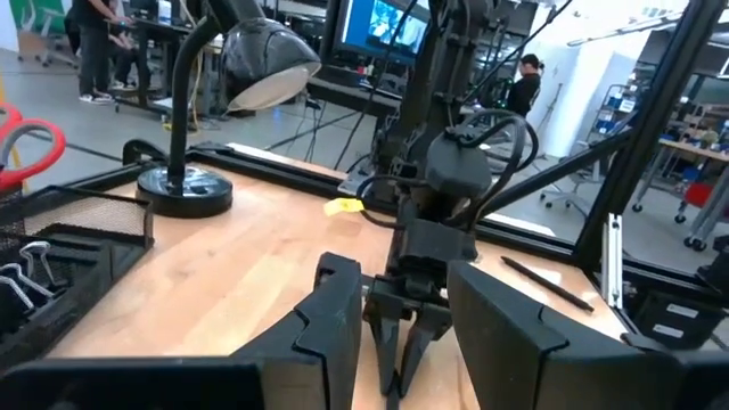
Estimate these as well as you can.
<question>the camera and the point at column 292, row 343 less than 0.1 meters apart?</question>
<answer>Yes</answer>
<question>Is the point at column 311, row 65 more in the foreground than the point at column 31, row 58?</question>
<answer>Yes</answer>
<question>How far are the point at column 124, row 39 and the point at column 114, row 32 from each other, in m?</question>
<answer>Approx. 0.12 meters</answer>
